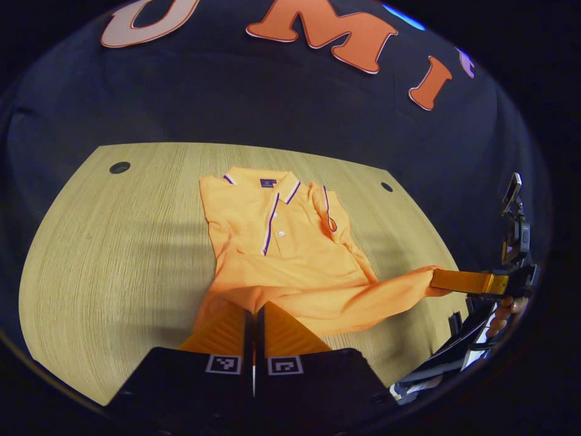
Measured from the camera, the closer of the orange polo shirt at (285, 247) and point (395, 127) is the orange polo shirt at (285, 247).
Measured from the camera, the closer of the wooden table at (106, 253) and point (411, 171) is the wooden table at (106, 253).
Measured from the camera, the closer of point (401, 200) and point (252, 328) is point (252, 328).
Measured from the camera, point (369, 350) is 231 mm away.
